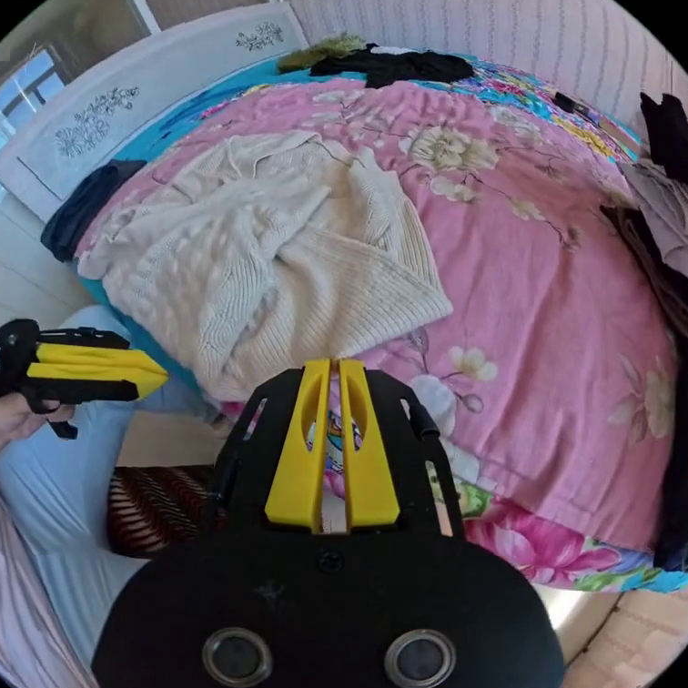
Q: Guess how far the surface at (514,309) is from the lens. Report lengths in inches.
A: Approximately 8.7 in.
Q: Tell me how far into the scene the surface at (264,180) sits, measured from the camera. Report lengths in inches.
A: Approximately 13.1 in.
Q: Is the surface at (220,146) nearer the camera than the surface at (350,223) is?
A: No.
Q: Which sits in front relative to the camera, the surface at (208,342) or the surface at (528,217)?
A: The surface at (208,342).
Q: how about the surface at (441,217), is it farther than 20 in from the camera
A: No.
Q: distance from the surface at (264,180) to the surface at (514,309)? Report lengths in inches.
A: Approximately 14.7 in.
